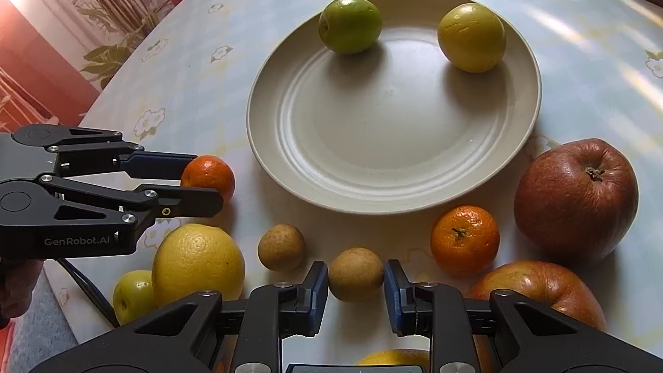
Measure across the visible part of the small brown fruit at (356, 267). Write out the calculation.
Physical size ≈ 2.3 cm
Opposite edges: (356, 247), (356, 301)
Apparent size = 301 - 247 = 54 px
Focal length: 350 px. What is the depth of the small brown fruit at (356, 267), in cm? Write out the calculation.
Depth = focal length * physical size / apparent size = 350 * 2.3 / 54 = 14.9 cm
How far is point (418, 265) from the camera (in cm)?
18.6
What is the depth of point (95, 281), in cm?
24.2
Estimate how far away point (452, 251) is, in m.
0.16
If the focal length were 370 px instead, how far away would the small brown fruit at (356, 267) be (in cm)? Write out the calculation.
Depth = focal length * physical size / apparent size = 370 * 2.3 / 54 = 15.8 cm
